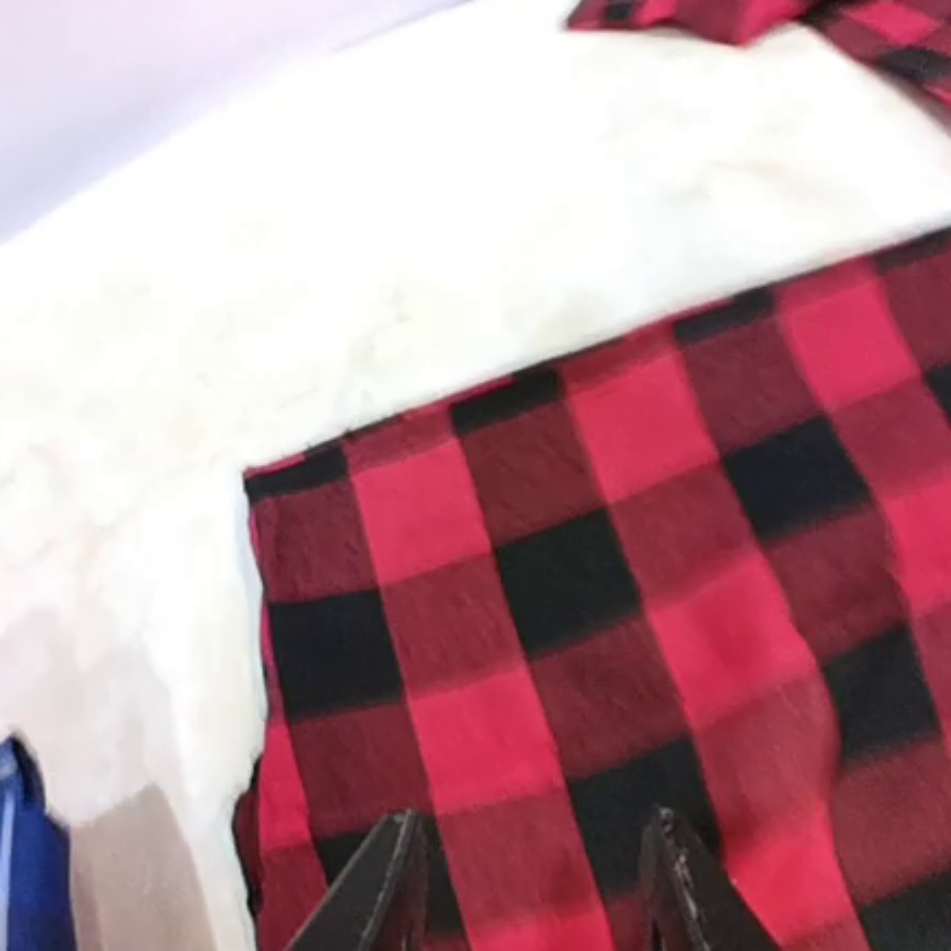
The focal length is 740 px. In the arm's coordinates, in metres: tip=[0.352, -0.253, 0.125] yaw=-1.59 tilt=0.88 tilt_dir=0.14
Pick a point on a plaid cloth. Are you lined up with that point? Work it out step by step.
Plaid cloth: at (838, 567)
Going straight down, the gripper lands at: (611, 813)
Error right in the image: about 0.071 m
Error up in the image: about 0.067 m
Image right, in the arm's axes = (cos(yaw), sin(yaw)) = (cos(-1.59), sin(-1.59)) = (-0.019, -1.000)
Image up, in the arm's axes = (-sin(yaw), cos(yaw)) = (1.000, -0.019)
Move = error right * image right + error up * image up = 0.071 * (-0.019, -1.000) + 0.067 * (1.000, -0.019) = (0.066, -0.072) m
Goal = tip + move = (0.352, -0.253) + (0.066, -0.072) = (0.418, -0.325) m
Length of the move = sqrt(0.066^2 + (-0.072)^2) = 0.098 m
Lined up (within 0.02 m)? 0.098 >= 0.02, so no
